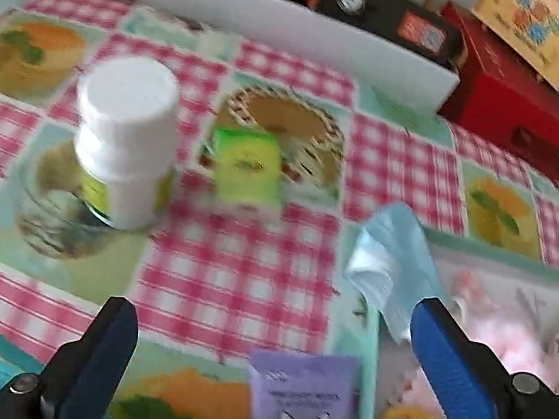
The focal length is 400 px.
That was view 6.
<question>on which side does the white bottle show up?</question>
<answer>left</answer>
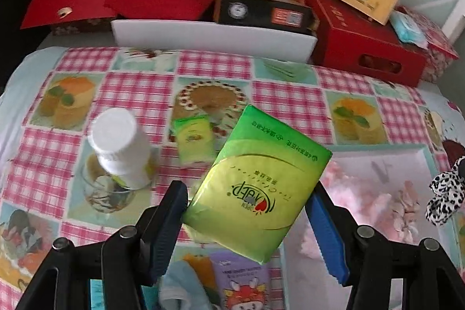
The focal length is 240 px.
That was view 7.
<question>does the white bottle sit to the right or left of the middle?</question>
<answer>left</answer>
